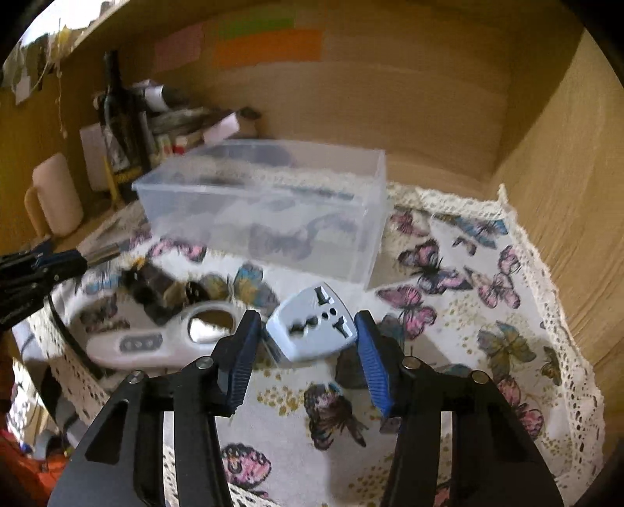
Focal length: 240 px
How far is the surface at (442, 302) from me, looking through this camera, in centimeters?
18.6 cm.
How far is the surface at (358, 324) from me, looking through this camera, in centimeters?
10.5 cm.
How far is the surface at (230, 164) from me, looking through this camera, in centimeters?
34.5 cm.
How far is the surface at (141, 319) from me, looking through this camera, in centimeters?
16.7 cm.
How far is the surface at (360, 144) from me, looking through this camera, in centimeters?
36.9 cm.
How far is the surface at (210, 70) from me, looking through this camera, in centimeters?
33.1 cm.
